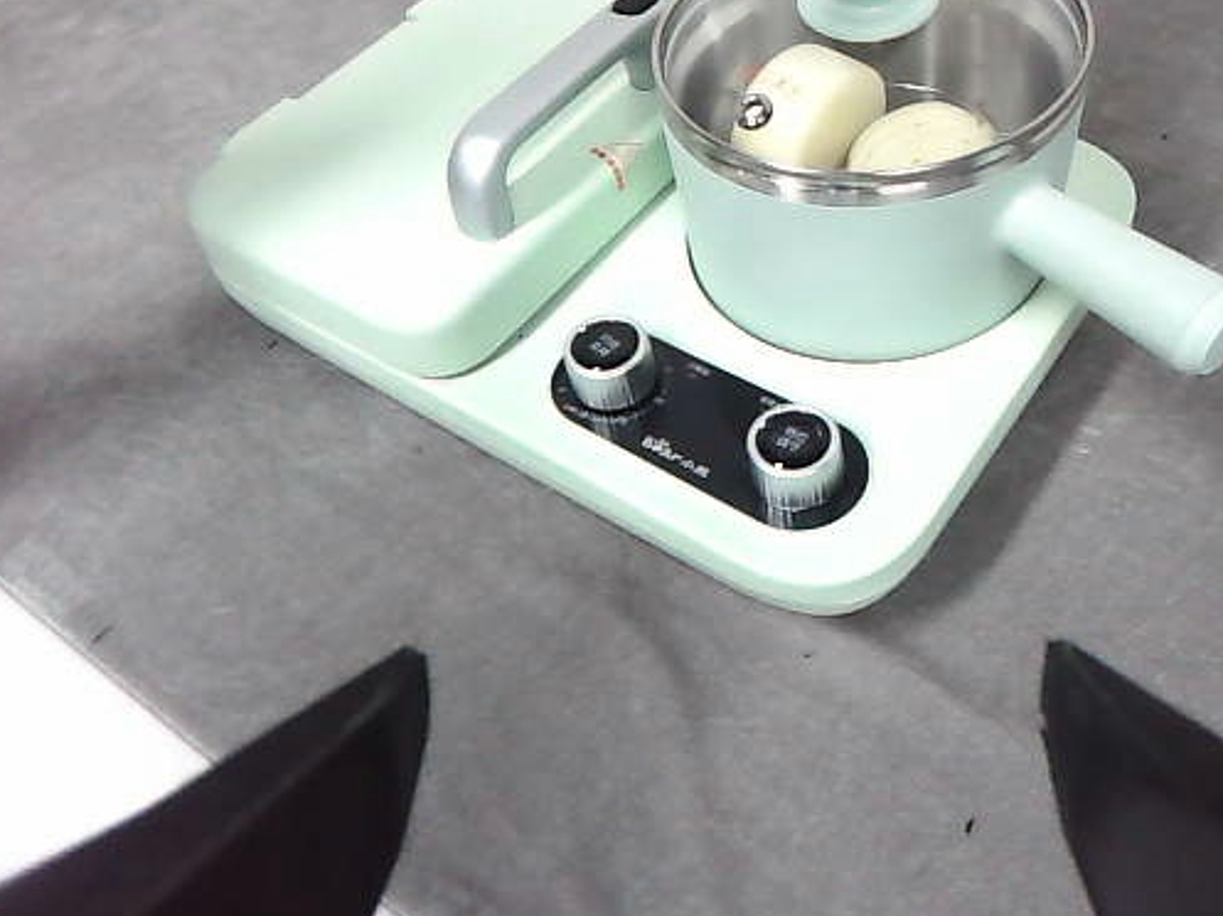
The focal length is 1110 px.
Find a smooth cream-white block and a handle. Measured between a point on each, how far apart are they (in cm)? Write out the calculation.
Smooth cream-white block: pixel (815, 97), depth: about 39.4 cm
Handle: pixel (611, 38), depth: about 45.3 cm
Gap across the image: about 8.9 cm
Depth gap = 45.3 - 39.4 = 5.9 cm
Straight-line distance = sqrt(gap across the image^2 + depth gap^2) = sqrt(8.9^2 + 5.9^2) = 10.7 cm
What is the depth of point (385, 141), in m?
0.485
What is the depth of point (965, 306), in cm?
40.8
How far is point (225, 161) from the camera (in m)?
0.492
